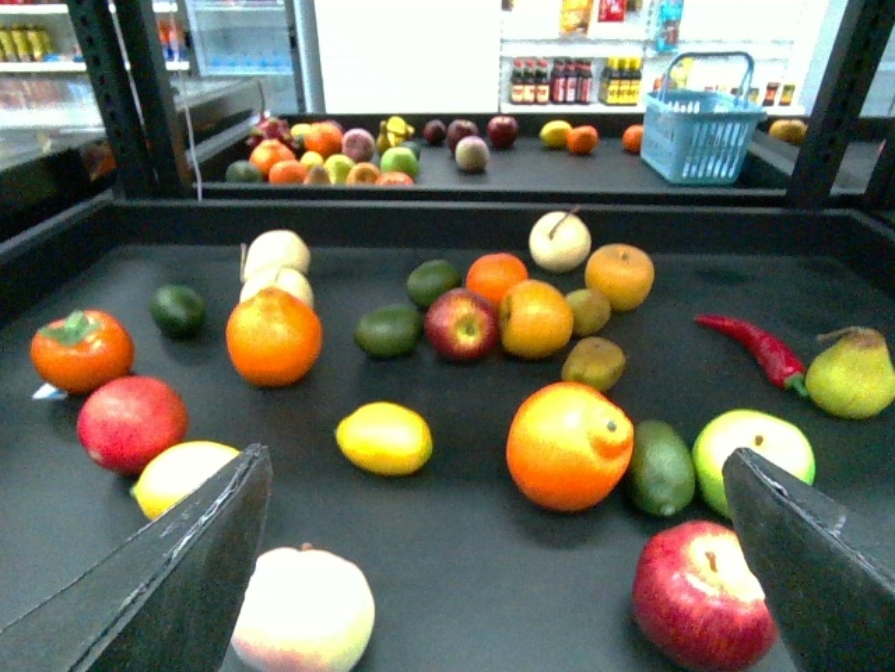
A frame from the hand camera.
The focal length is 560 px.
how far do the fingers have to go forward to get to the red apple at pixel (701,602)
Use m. 0.118 m
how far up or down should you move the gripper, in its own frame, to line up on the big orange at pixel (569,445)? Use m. Down: 0.204 m
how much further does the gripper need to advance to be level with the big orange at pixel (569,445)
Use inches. 9.6 in
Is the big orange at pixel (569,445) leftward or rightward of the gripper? Right
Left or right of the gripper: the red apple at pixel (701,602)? Right
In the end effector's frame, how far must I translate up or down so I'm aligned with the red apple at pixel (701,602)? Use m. Down: 0.208 m
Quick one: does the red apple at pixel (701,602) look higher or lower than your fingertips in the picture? Lower
